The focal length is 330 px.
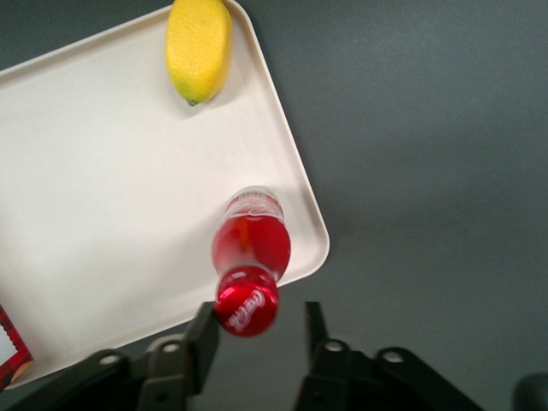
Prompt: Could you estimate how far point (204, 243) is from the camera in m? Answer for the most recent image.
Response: 0.311 metres

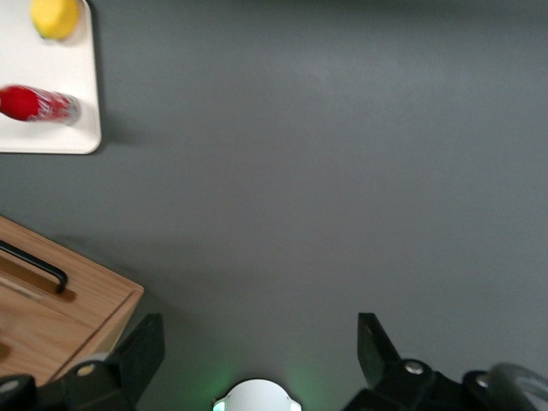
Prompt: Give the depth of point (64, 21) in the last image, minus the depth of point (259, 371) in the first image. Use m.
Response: 0.174 metres

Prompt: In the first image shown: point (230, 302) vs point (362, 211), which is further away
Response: point (362, 211)

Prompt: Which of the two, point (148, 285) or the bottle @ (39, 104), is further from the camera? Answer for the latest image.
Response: point (148, 285)

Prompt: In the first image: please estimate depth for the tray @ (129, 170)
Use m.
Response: 0.295 metres

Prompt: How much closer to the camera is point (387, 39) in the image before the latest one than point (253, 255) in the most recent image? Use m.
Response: 0.341 metres

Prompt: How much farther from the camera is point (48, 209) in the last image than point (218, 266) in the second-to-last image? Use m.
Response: 0.414 metres

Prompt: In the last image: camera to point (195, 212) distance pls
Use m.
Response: 0.611 metres

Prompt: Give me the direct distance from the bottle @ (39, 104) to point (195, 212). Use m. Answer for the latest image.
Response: 0.285 metres

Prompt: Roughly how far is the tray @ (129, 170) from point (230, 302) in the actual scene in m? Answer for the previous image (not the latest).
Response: 0.208 metres

